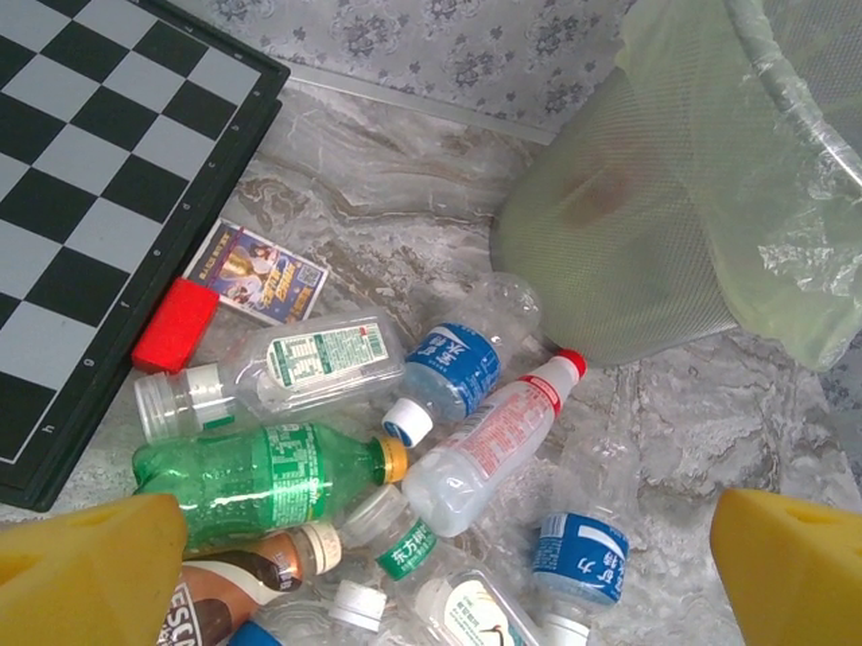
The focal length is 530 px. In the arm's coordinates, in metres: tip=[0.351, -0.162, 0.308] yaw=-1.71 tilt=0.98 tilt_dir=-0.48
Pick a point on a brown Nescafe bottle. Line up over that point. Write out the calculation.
Brown Nescafe bottle: pixel (222, 586)
Spot straight below the gripper: (250, 559)
Offset right in the image ≈ -0.013 m
Offset up in the image ≈ -0.013 m
Image right, in the arm's axes = (cos(yaw), sin(yaw)) = (cos(-1.71), sin(-1.71)) = (-0.139, -0.990)
Image up, in the arm's axes = (-sin(yaw), cos(yaw)) = (0.990, -0.139)
Move = offset right * image right + offset up * image up = -0.013 * (-0.139, -0.990) + (-0.013) * (0.990, -0.139) = (-0.011, 0.015) m
Target = tip + move = (0.351, -0.162) + (-0.011, 0.015) = (0.340, -0.147) m
Distance to move = sqrt((-0.011)^2 + 0.015^2) = 0.019 m
Lined up already (within 0.02 m)? 0.019 < 0.02, so yes
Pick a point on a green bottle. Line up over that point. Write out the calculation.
Green bottle: pixel (267, 478)
Spot straight below the gripper: (250, 559)
Offset right in the image ≈ 0.000 m
Offset up in the image ≈ 0.041 m
Image right, in the arm's axes = (cos(yaw), sin(yaw)) = (cos(-1.71), sin(-1.71)) = (-0.139, -0.990)
Image up, in the arm's axes = (-sin(yaw), cos(yaw)) = (0.990, -0.139)
Move = offset right * image right + offset up * image up = 0.000 * (-0.139, -0.990) + 0.041 * (0.990, -0.139) = (0.041, -0.006) m
Target = tip + move = (0.351, -0.162) + (0.041, -0.006) = (0.392, -0.168) m
Distance to move = sqrt(0.041^2 + (-0.006)^2) = 0.041 m
Lined up already (within 0.02 m)? 0.041 >= 0.02, so no
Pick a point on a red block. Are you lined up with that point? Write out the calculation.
Red block: pixel (175, 330)
Spot straight below the gripper: (250, 559)
Offset right in the image ≈ -0.064 m
Offset up in the image ≈ 0.132 m
Image right, in the arm's axes = (cos(yaw), sin(yaw)) = (cos(-1.71), sin(-1.71)) = (-0.139, -0.990)
Image up, in the arm's axes = (-sin(yaw), cos(yaw)) = (0.990, -0.139)
Move = offset right * image right + offset up * image up = -0.064 * (-0.139, -0.990) + 0.132 * (0.990, -0.139) = (0.140, 0.045) m
Target = tip + move = (0.351, -0.162) + (0.140, 0.045) = (0.491, -0.117) m
Distance to move = sqrt(0.140^2 + 0.045^2) = 0.147 m
Lined up (within 0.02 m)? 0.147 >= 0.02, so no
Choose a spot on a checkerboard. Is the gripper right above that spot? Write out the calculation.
Checkerboard: pixel (136, 113)
Spot straight below the gripper: (250, 559)
Offset right in the image ≈ -0.119 m
Offset up in the image ≈ 0.278 m
Image right, in the arm's axes = (cos(yaw), sin(yaw)) = (cos(-1.71), sin(-1.71)) = (-0.139, -0.990)
Image up, in the arm's axes = (-sin(yaw), cos(yaw)) = (0.990, -0.139)
Move = offset right * image right + offset up * image up = -0.119 * (-0.139, -0.990) + 0.278 * (0.990, -0.139) = (0.292, 0.079) m
Target = tip + move = (0.351, -0.162) + (0.292, 0.079) = (0.643, -0.083) m
Distance to move = sqrt(0.292^2 + 0.079^2) = 0.302 m
Lined up (within 0.02 m)? 0.302 >= 0.02, so no
